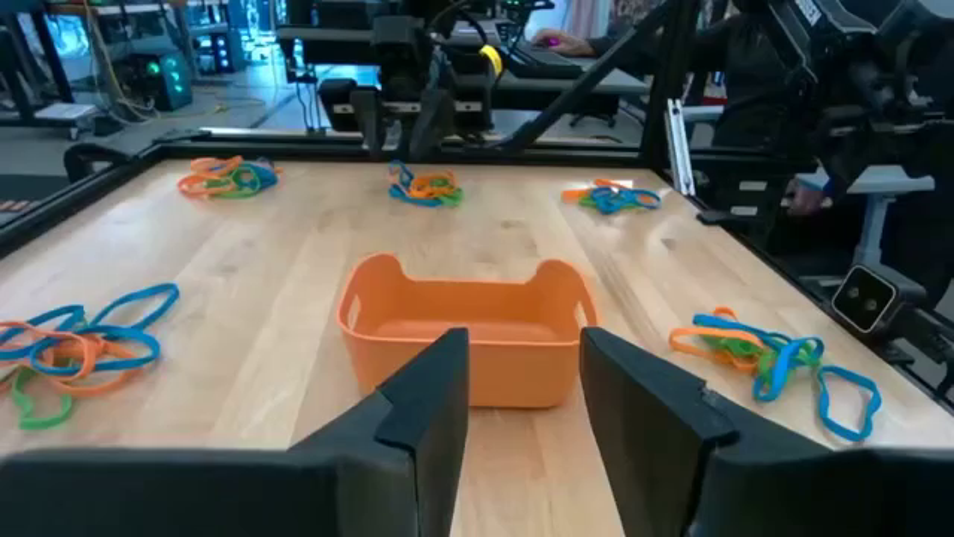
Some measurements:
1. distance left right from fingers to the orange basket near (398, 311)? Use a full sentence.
The arm's lateral step to align the jaws with the orange basket is 0.072 meters left.
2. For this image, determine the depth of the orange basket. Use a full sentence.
The camera's distance to the orange basket comes out to 0.359 meters.
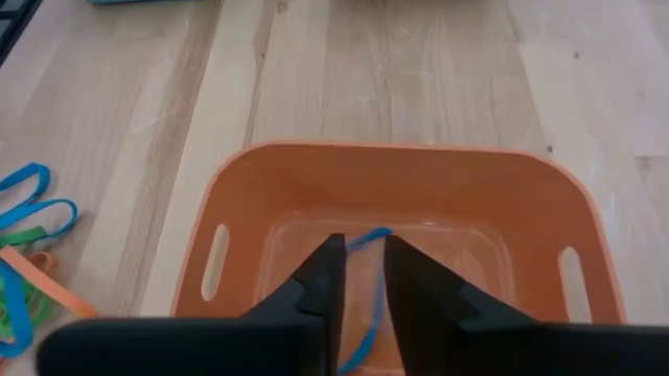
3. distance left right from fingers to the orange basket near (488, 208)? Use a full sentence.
The arm's lateral step to align the jaws with the orange basket is 0.067 meters right.
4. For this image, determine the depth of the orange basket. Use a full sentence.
The camera's distance to the orange basket comes out to 0.171 meters.
